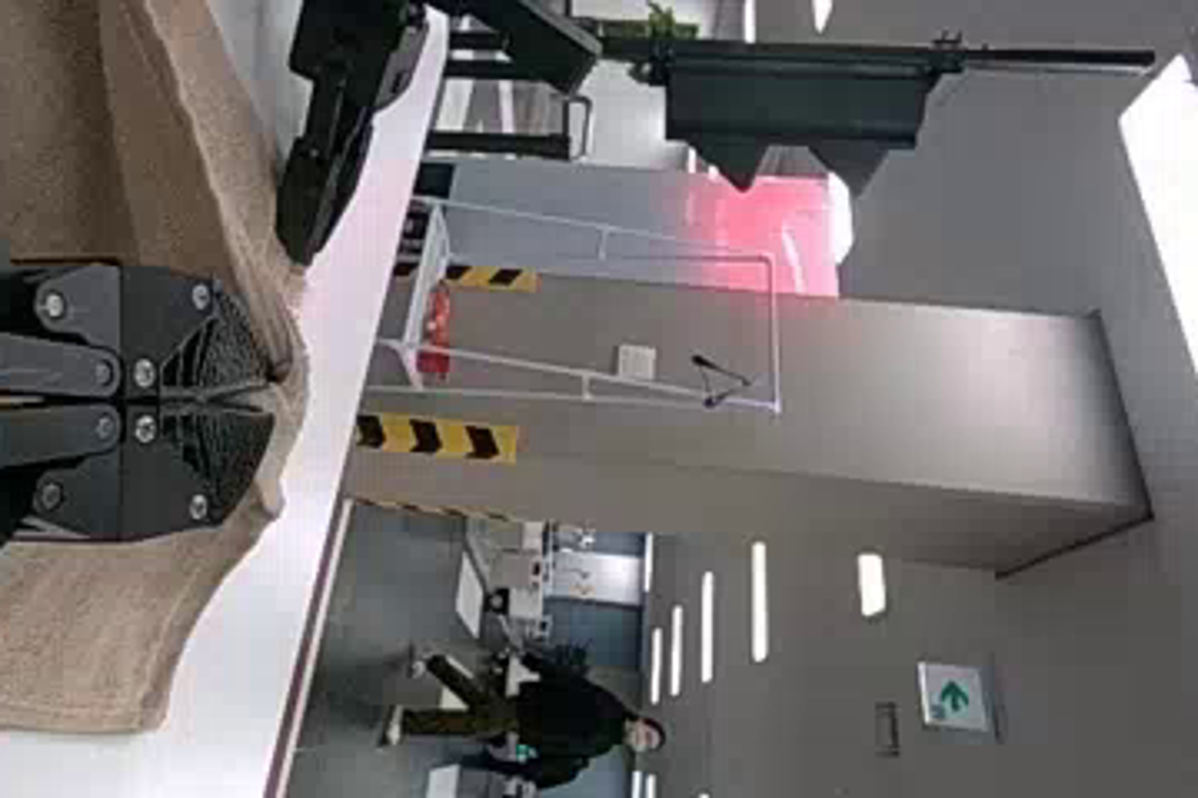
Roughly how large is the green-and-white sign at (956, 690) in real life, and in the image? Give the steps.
Physical size ≈ 23.3 cm
Edge pixels: (953, 730), (959, 667)
Size in pixels = √((959 − 953)² + (730 − 667)²) = 63 px
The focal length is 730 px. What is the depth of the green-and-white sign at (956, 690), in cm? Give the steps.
Depth = focal length × physical size / size in pixels = 730 × 23.3 / 63 = 270.0 cm
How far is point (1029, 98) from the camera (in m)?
2.91
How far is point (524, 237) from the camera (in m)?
2.71
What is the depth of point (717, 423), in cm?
230.1
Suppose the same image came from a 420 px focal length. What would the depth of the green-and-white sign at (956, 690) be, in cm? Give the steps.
Depth = focal length × physical size / size in pixels = 420 × 23.3 / 63 = 155.3 cm
